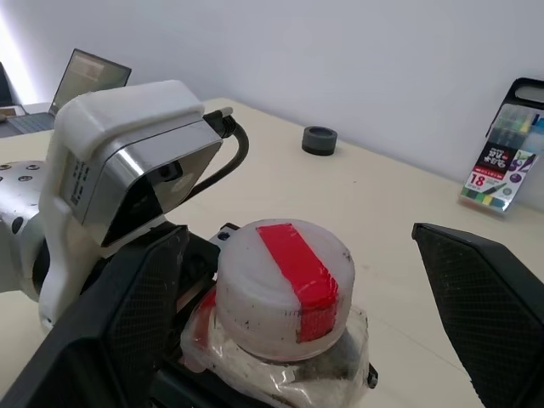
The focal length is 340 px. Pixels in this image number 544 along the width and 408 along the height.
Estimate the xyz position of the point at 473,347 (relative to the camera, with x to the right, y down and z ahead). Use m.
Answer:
(0.047, 0.032, 0.074)

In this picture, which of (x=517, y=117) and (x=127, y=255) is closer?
(x=127, y=255)

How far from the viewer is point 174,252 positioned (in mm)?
90

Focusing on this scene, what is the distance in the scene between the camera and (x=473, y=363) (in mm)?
73

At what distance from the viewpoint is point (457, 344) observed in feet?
0.26

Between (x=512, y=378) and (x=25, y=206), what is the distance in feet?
0.62

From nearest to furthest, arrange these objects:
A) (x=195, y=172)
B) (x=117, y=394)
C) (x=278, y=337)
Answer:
(x=117, y=394), (x=278, y=337), (x=195, y=172)

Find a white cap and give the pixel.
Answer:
[285,275]

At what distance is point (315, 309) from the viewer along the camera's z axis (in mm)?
82

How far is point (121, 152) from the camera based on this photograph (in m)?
0.09

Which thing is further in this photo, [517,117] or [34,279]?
[517,117]

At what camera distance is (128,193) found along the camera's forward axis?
9.5 centimetres

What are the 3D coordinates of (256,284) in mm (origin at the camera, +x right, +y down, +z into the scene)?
(-2, 21, 88)

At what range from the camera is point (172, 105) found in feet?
0.35

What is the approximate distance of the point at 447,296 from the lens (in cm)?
8.4

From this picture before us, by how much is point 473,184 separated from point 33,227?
0.63 metres

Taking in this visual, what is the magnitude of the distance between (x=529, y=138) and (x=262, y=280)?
2.099 feet

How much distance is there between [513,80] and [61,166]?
0.71 m
